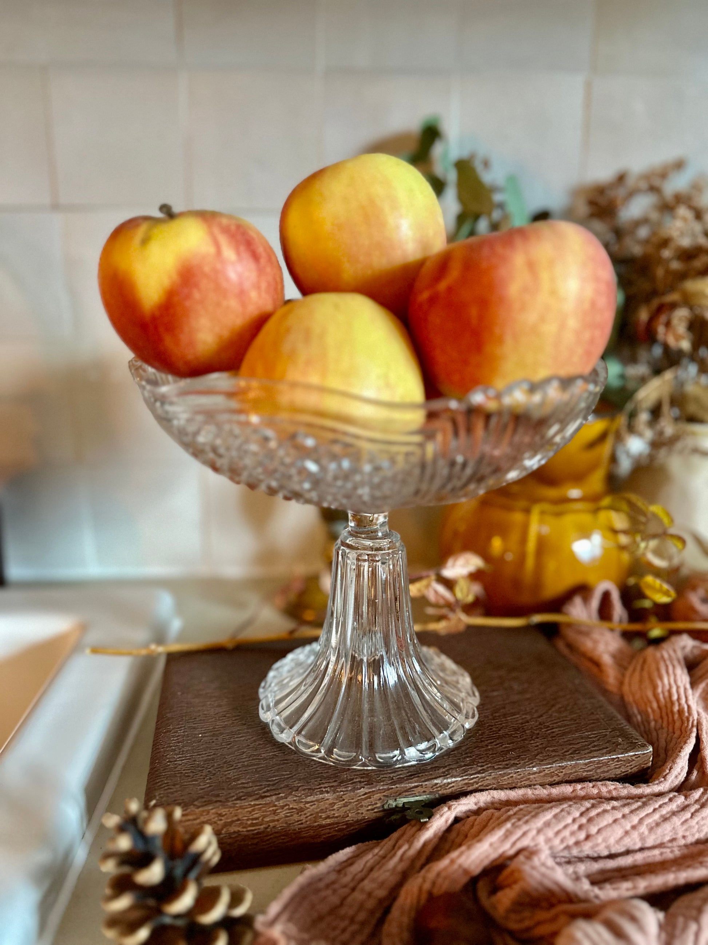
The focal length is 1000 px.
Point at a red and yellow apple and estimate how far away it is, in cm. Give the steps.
Position in the image: (513, 307)
Opposite edges: (413, 339), (613, 275)
Size in pixels = √((613 − 413)² + (339 − 275)²) = 210 px
Actual size ≈ 7.8 cm
Distance = focal length × actual size ÷ size in pixels = 1000 × 7.8 ÷ 210 = 37.1 cm
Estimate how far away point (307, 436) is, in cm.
36.3
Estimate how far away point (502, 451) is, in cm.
37.8
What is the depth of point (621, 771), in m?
0.438
